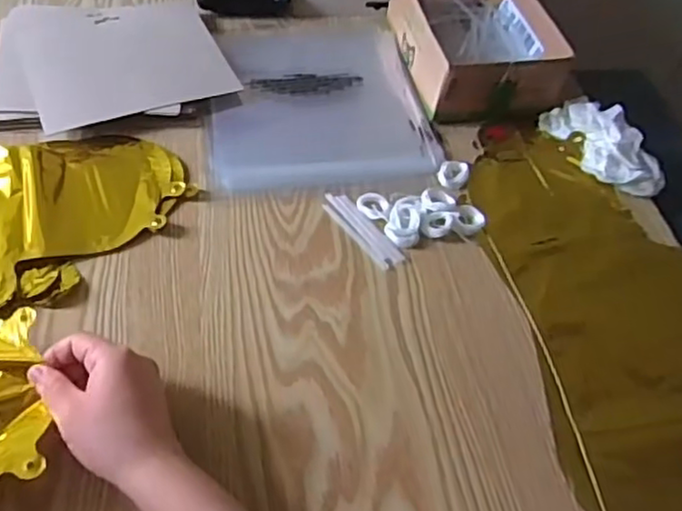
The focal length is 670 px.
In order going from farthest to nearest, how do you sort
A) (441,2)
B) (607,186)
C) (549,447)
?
(441,2) > (607,186) > (549,447)

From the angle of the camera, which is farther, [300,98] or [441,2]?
[441,2]

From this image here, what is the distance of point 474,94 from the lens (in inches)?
25.24

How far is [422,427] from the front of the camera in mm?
482

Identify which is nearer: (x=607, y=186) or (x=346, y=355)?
(x=346, y=355)

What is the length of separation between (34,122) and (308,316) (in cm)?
32.0

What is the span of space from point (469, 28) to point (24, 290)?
52.2cm

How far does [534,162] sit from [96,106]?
1.364 ft

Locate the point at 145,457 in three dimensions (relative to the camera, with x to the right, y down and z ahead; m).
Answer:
(-0.112, 0.112, 0.381)

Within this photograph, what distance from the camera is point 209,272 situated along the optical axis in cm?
53.1

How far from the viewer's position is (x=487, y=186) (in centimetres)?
62.6

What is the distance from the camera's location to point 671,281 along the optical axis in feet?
1.94

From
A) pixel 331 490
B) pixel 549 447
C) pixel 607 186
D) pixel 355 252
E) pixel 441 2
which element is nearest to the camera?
pixel 331 490

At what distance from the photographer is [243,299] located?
52.1 centimetres

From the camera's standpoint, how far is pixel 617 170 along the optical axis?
0.64m

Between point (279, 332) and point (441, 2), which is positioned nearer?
point (279, 332)

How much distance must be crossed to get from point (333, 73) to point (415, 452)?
391 millimetres

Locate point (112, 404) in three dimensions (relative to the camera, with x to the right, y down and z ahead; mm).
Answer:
(-135, 86, 390)

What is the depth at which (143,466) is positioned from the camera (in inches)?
14.91

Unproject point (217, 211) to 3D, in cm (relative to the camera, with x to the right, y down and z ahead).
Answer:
(-10.8, -3.9, 56.7)

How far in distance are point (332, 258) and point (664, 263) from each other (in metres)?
0.27

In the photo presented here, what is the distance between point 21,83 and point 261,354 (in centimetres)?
36.6

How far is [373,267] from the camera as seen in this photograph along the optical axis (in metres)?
0.56
